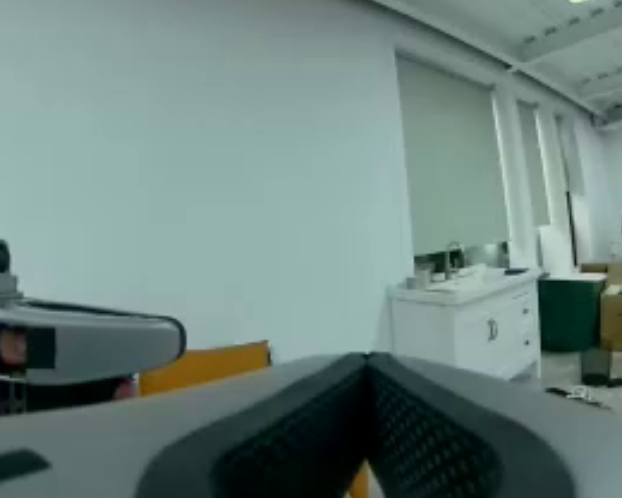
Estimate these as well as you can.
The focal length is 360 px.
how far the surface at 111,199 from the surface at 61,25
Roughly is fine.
Approximately 79 cm

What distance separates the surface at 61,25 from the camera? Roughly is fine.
Approximately 123 cm

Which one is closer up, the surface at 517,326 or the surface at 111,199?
The surface at 111,199

